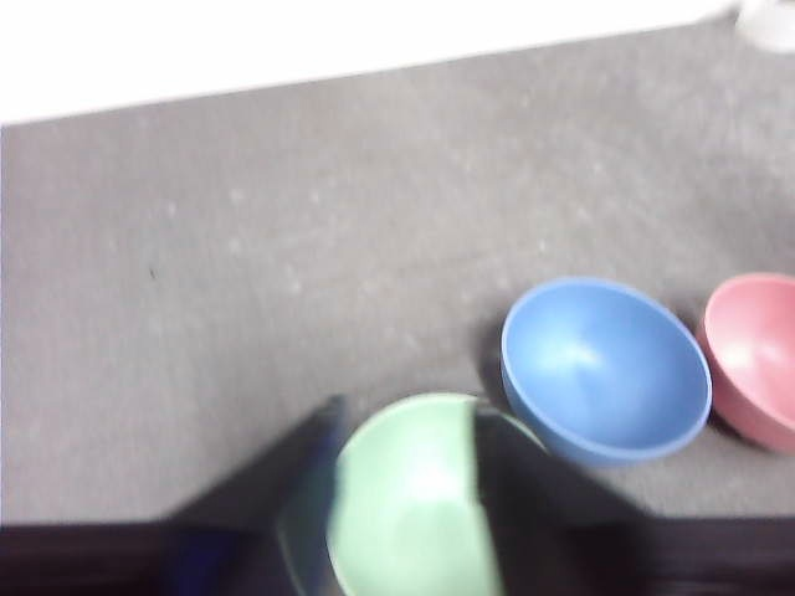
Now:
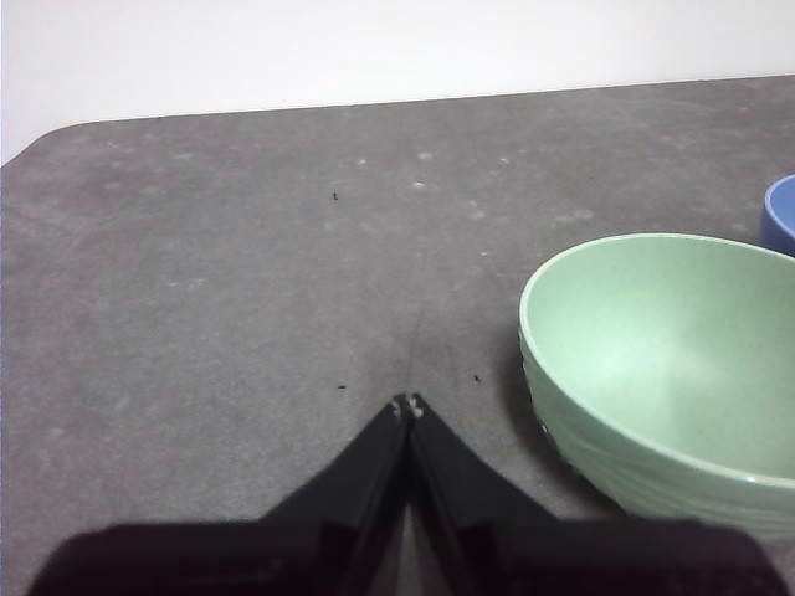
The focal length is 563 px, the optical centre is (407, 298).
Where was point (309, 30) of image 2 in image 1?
[82, 36]
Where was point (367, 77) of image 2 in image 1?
[159, 76]
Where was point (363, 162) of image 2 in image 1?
[175, 211]
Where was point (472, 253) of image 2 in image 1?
[293, 342]
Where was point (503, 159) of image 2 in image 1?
[314, 197]
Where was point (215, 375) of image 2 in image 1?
hidden
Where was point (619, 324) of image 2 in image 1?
[403, 451]
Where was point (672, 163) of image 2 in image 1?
[459, 193]
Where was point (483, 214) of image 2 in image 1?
[300, 284]
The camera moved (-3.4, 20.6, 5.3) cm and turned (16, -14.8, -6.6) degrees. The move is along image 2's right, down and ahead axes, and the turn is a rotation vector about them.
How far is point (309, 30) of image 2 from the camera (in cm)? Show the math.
Same point in image 1: (82, 36)
Lens distortion: small
Without the rotation = (82, 36) rotated by (-16, 14.8, 6.6) degrees = (290, 203)
Parallax in y = 203 - 30 = 173 px
Pixels from centre = 203 - 298 = -95 px
Depth = (focal length * move down - pixels from centre * move ahead) / parallax = (563 * 20.6 - (-95) * 5.3) / 173 = (11597.8 - (-503.5)) / 173 = 12101.3 / 173 = 69.9 cm
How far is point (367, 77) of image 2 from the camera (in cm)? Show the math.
Same point in image 1: (159, 76)
Lens distortion: small
Without the rotation = (159, 76) rotated by (-16, 14.8, 6.6) degrees = (344, 237)
Parallax in y = 237 - 77 = 160 px
Pixels from centre = 237 - 298 = -61 px
Depth = (focal length * move down - pixels from centre * move ahead) / parallax = (563 * 20.6 - (-61) * 5.3) / 160 = (11597.8 - (-323.3)) / 160 = 11921.1 / 160 = 74.5 cm
